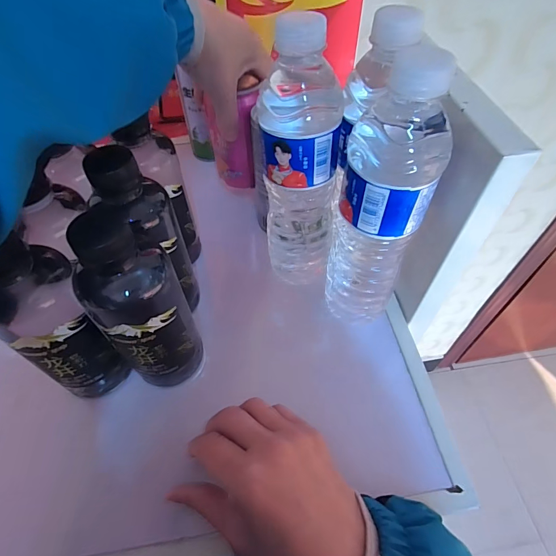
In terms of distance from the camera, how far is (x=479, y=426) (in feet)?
4.635

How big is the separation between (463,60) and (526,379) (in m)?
1.469

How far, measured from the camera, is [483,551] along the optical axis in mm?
1269

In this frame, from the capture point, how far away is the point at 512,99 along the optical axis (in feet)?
2.006

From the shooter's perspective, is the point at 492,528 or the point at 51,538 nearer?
the point at 51,538

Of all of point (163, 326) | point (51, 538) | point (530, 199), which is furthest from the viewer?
point (530, 199)

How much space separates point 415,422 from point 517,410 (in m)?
1.426

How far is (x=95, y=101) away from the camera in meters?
0.190

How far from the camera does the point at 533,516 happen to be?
1.221 m

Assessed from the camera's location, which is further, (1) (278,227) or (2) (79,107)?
(1) (278,227)

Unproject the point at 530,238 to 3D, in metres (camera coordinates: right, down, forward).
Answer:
(0.642, -0.102, 0.940)

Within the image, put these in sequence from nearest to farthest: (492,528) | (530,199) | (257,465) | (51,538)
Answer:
(257,465) < (51,538) < (530,199) < (492,528)

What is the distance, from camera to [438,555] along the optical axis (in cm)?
21.8

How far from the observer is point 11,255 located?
0.208 m

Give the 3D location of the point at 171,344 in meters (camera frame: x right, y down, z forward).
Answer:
(-0.077, 0.048, 0.265)

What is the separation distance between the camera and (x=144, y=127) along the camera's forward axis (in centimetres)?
28.6

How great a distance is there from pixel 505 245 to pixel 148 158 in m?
0.929

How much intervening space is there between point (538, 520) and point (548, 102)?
129.7 centimetres

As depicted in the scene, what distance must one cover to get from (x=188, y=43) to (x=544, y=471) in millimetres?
1648

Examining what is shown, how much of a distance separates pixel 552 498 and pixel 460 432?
323mm

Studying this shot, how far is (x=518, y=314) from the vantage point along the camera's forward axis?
1551 mm

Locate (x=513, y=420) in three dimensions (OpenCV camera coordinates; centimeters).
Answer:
(88.6, 53.5, 139.5)
